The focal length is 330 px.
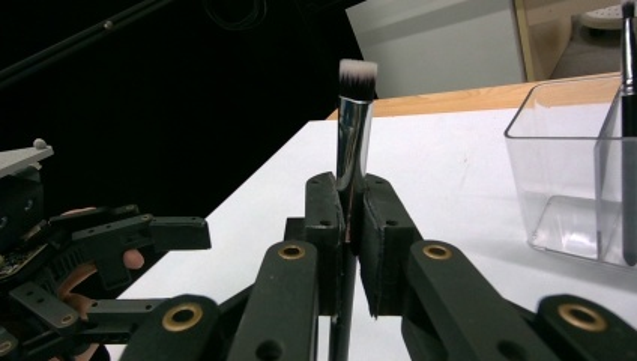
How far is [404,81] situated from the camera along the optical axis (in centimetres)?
166.5

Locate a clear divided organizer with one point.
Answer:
(574, 181)

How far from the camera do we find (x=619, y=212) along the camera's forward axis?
0.582 ft

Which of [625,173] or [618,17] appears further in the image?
[618,17]

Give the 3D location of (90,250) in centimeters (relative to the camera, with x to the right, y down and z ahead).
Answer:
(-14.8, 4.6, 21.1)

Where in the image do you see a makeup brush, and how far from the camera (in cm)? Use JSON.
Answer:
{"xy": [353, 136], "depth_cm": 8.6}

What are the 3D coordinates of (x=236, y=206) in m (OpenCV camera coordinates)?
(-0.127, 0.042, 0.514)

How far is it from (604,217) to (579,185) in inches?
0.98

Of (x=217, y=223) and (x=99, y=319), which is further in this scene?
(x=217, y=223)

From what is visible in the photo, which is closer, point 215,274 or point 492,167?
point 492,167

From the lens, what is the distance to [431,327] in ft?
0.22

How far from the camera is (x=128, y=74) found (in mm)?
1096

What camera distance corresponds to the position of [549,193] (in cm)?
19.8

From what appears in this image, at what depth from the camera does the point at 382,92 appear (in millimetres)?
1801

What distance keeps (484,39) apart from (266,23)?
0.92 metres

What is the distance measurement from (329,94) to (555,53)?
3.352 ft

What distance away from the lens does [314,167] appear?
494 mm

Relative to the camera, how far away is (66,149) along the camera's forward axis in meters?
1.00
